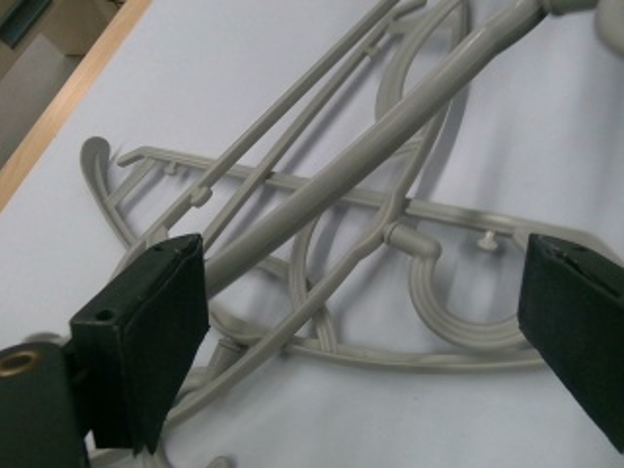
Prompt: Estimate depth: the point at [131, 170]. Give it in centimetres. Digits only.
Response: 35.3

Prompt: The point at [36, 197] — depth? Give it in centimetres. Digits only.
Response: 38.3

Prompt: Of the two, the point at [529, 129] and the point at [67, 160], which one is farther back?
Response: point at [67, 160]

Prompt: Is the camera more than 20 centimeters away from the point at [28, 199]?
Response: Yes.

